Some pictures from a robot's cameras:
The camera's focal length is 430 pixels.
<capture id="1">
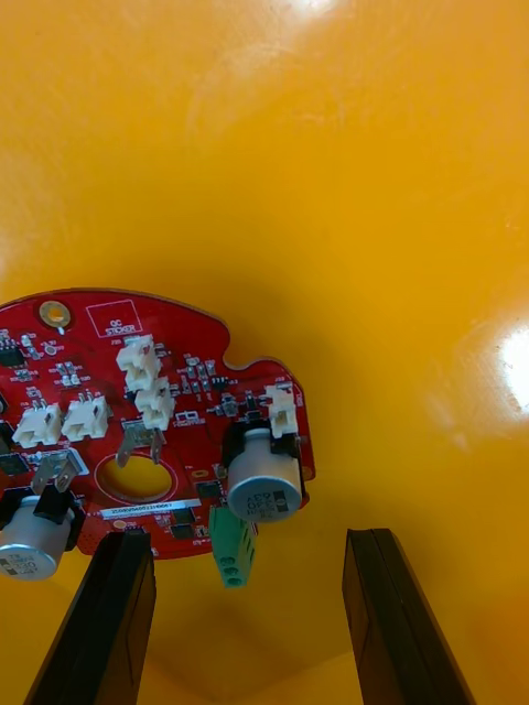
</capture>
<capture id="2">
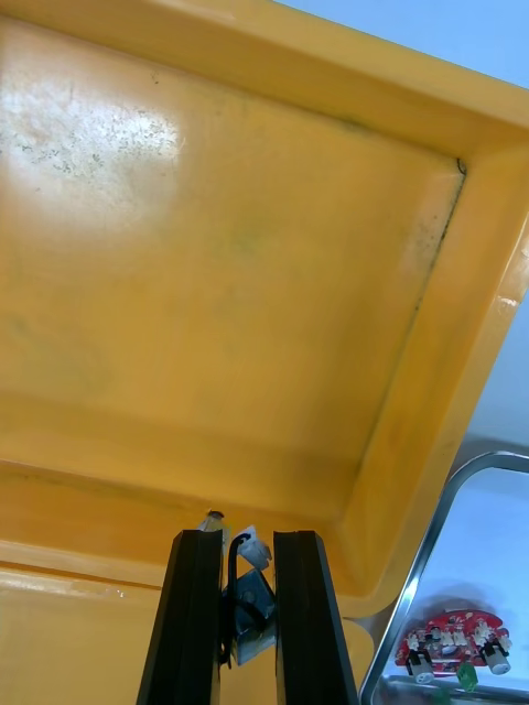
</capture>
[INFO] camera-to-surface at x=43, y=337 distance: 10.9 in
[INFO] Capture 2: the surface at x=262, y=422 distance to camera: 11.9 in
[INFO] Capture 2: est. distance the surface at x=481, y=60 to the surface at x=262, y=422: 10.3 in
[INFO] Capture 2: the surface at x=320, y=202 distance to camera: 10.5 in
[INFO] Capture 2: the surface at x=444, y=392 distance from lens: 9.6 in
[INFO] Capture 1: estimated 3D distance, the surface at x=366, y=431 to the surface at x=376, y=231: 2.0 in
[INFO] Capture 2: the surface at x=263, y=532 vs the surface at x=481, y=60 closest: the surface at x=481, y=60
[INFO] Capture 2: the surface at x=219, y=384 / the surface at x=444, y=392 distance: 5.5 in
